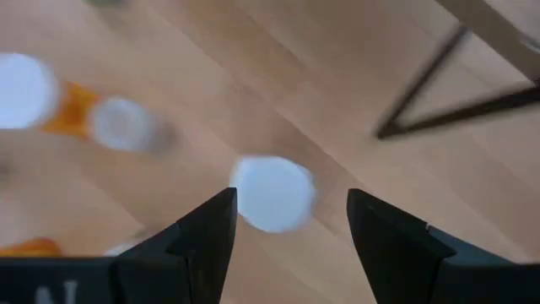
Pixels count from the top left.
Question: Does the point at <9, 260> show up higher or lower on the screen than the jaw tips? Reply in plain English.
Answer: The point at <9, 260> is lower in the picture.

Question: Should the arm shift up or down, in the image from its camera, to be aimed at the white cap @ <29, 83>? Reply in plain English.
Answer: In the picture, up.

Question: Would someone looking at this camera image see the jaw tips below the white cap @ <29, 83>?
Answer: Yes.

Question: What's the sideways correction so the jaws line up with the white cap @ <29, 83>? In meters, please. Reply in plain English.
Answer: 0.150 metres left or so.

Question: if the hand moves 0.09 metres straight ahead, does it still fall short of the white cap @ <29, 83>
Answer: no

